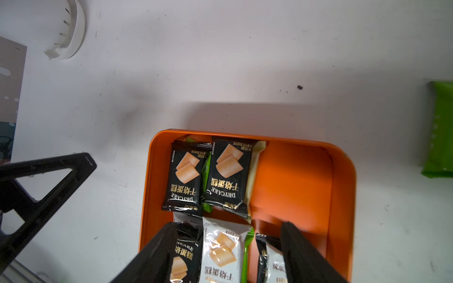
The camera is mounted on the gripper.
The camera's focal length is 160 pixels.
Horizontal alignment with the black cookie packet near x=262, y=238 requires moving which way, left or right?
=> right
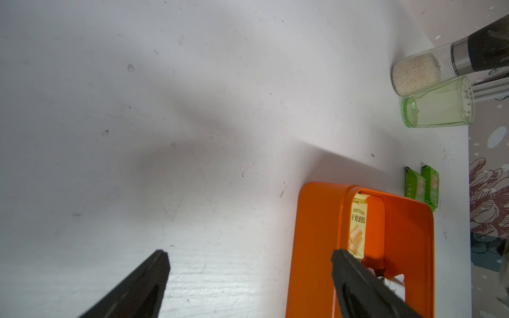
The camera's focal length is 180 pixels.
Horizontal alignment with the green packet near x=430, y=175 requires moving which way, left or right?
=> right
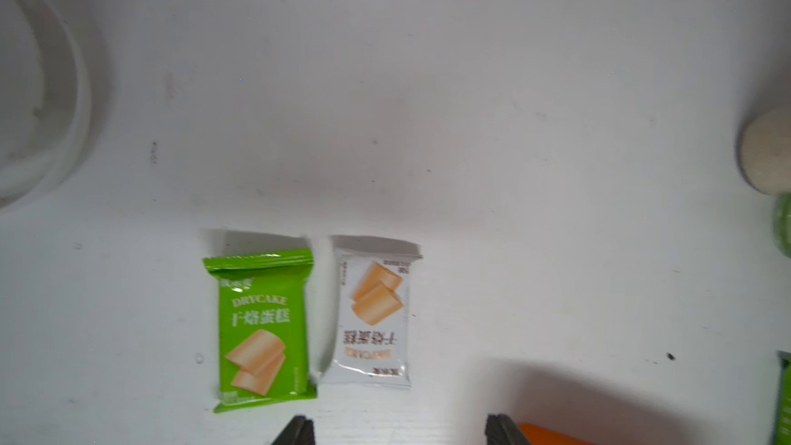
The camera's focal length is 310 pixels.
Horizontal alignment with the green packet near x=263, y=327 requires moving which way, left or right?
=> left
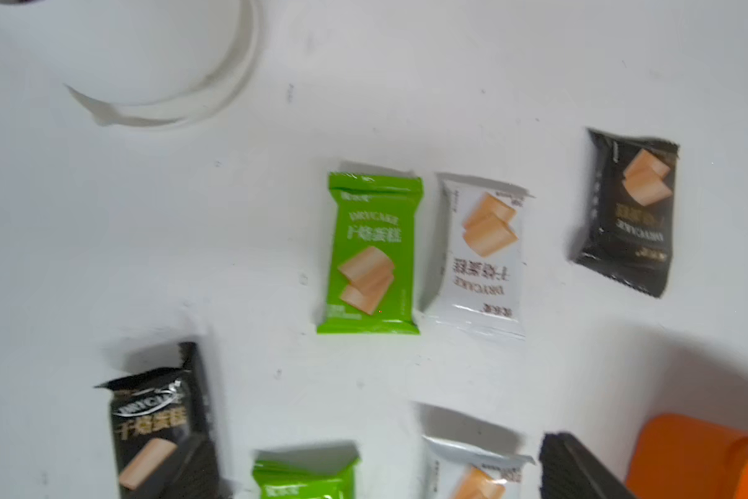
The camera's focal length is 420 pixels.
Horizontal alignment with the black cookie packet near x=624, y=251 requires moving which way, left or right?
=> right
